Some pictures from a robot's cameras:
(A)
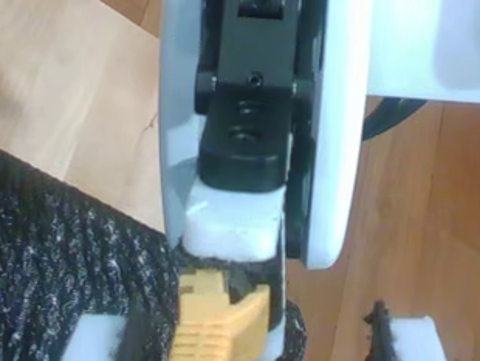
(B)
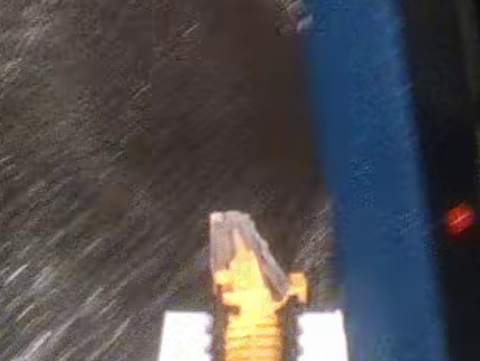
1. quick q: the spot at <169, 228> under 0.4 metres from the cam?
yes
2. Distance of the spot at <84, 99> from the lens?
0.31 metres
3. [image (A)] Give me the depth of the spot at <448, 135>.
2.14 metres
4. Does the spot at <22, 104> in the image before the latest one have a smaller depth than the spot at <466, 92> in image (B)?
no
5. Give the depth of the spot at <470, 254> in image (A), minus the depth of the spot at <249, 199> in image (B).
1.76 metres
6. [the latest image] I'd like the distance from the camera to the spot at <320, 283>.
0.35 metres
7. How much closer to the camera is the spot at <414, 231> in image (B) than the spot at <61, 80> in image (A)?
0.24 metres
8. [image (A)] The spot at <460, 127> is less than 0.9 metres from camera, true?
no
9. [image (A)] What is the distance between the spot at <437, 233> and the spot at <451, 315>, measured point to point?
0.18 metres
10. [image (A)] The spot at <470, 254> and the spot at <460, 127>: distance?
0.30 metres
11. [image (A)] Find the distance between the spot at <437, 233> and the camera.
2.05 metres
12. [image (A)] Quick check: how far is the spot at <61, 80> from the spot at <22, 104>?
0.04 metres
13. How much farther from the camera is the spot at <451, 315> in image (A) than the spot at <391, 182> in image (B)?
1.60 metres
